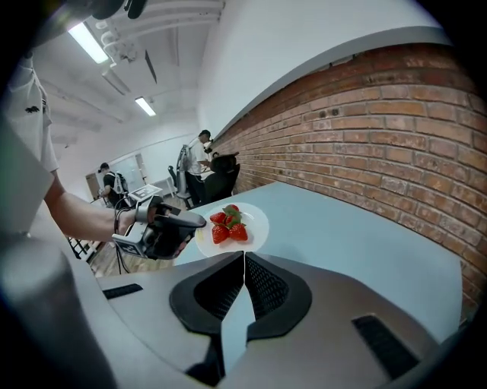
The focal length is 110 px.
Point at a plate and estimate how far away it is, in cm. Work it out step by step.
Position in the image: (256, 222)
Edges: (196, 232), (268, 223)
Apparent size = √((268 − 196)² + (232 − 223)²) = 73 px
Actual size ≈ 14.8 cm
Distance from the camera = focal length × actual size ÷ apparent size = 110 × 14.8 ÷ 73 = 22.3 cm
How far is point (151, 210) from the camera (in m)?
0.190
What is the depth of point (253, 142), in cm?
115.0
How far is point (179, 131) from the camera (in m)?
3.495
